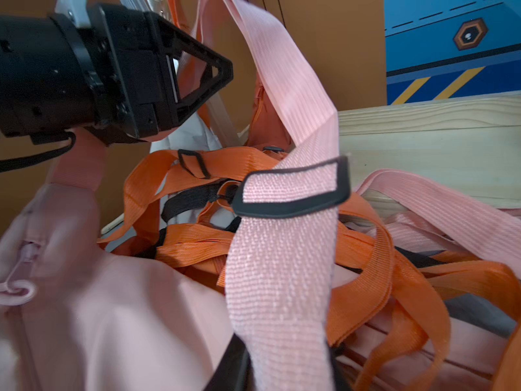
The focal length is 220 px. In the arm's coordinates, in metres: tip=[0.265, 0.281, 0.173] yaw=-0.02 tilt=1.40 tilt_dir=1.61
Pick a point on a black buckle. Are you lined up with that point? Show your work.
Black buckle: at (188, 152)
Where the gripper would land if lowered straight down: (279, 316)
Offset right in the picture ≈ -0.116 m
Offset up in the picture ≈ 0.198 m
Picture right, in the arm's axes = (cos(yaw), sin(yaw)) = (cos(-0.02), sin(-0.02)) = (1.000, -0.020)
Picture up, in the arm's axes = (-sin(yaw), cos(yaw)) = (0.020, 1.000)
Move = offset right · picture right + offset up · picture up = -0.116 · (1.000, -0.020) + 0.198 · (0.020, 1.000) = (-0.112, 0.200) m
New position = tip + move = (0.265, 0.281) + (-0.112, 0.200) = (0.153, 0.481) m
Distance to move = √((-0.112)² + 0.200²) = 0.229 m
Lined up (within 0.02 m)? 0.229 ≥ 0.02, so no
